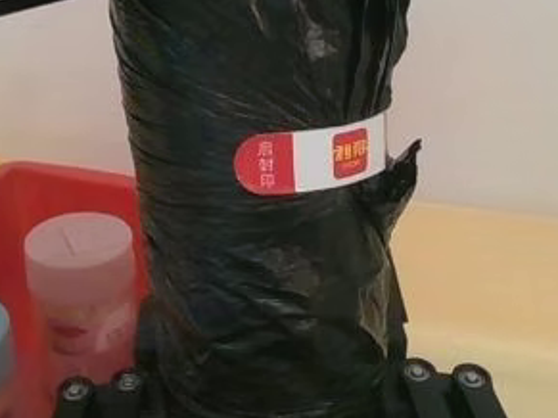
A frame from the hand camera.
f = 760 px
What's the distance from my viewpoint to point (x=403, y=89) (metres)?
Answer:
0.447 metres.
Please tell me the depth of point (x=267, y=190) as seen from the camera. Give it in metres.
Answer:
0.126 metres.
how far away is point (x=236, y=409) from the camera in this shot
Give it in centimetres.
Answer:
14.4 centimetres.
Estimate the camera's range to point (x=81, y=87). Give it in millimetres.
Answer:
498 millimetres.
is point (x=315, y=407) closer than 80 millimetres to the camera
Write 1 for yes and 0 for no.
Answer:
0
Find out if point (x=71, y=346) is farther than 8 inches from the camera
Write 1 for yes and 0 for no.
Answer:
1
